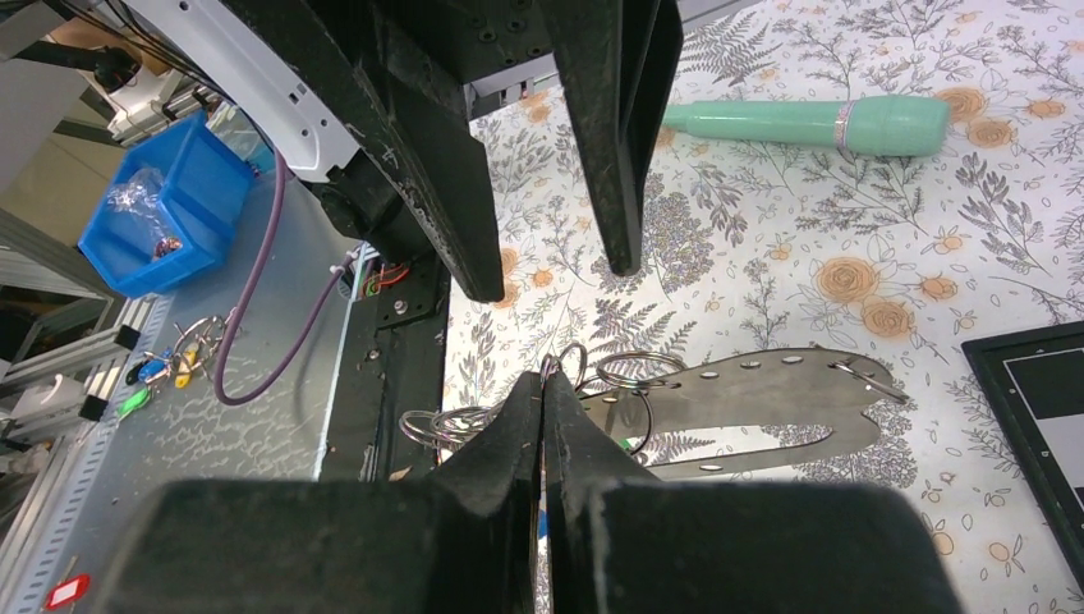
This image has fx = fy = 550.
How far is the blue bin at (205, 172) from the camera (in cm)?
75.0
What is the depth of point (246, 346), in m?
0.65
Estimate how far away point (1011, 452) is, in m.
0.29
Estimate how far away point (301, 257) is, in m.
0.70
